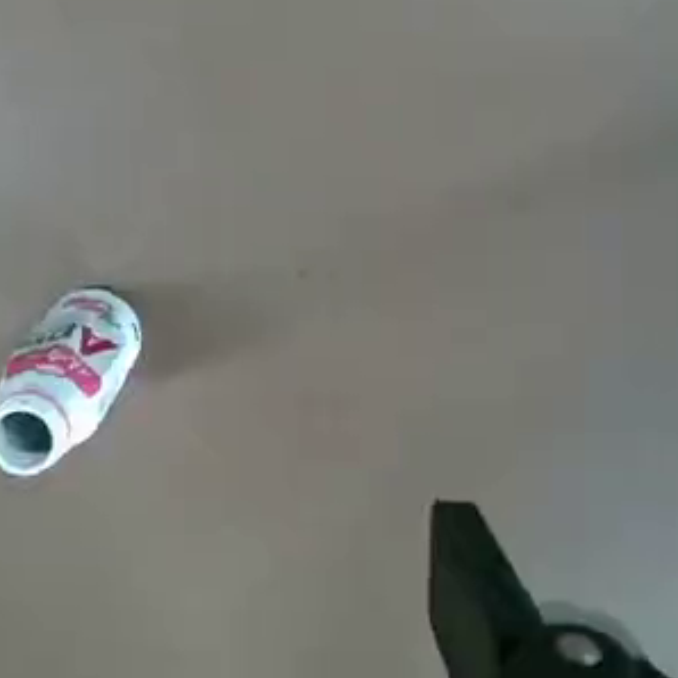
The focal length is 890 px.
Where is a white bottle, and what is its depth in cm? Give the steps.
Pixel: (67, 371)
Edges: (16, 351), (105, 415)
Size in pixels = √((105 − 16)² + (415 − 351)²) = 110 px
True size ≈ 6.1 cm
Distance = focal length × true size / size in pixels = 890 × 6.1 / 110 = 49.4 cm
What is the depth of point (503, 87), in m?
0.58
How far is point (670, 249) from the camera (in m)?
0.59
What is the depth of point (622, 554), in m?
0.63
